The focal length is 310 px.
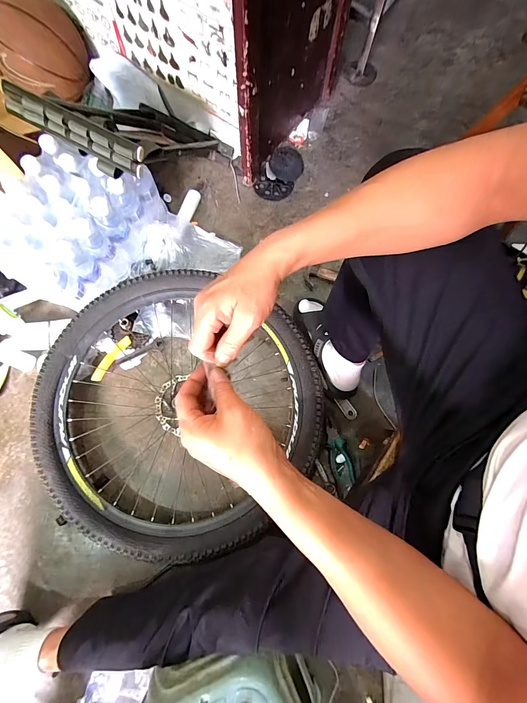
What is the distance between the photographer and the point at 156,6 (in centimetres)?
70.0

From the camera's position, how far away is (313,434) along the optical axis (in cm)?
70.4

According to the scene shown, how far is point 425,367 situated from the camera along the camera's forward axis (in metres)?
0.398

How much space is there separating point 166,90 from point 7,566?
1.257m

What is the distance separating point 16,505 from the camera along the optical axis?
2.349 ft

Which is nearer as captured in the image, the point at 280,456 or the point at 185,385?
the point at 280,456

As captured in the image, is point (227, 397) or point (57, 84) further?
point (57, 84)

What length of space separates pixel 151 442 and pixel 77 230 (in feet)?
1.648

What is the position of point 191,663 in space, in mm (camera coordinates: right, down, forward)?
(-123, 535, 509)

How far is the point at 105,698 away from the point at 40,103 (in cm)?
119.3

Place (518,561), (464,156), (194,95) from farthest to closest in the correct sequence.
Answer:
1. (194,95)
2. (464,156)
3. (518,561)

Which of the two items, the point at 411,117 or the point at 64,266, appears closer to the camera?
the point at 64,266

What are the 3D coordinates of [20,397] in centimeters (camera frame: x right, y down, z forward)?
(-60.9, 11.9, 77.9)

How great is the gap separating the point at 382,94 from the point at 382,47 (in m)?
0.165

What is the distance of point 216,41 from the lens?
691 mm

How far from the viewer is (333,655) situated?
15.55 inches

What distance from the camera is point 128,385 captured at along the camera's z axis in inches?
30.58

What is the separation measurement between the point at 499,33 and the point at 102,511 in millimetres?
2049

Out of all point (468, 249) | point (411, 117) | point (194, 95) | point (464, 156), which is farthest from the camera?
point (411, 117)

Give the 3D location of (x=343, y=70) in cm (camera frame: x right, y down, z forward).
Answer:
(26.4, -92.1, 106.0)

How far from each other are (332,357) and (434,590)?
1.615ft

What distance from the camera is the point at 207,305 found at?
311 mm

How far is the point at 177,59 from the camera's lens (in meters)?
0.786
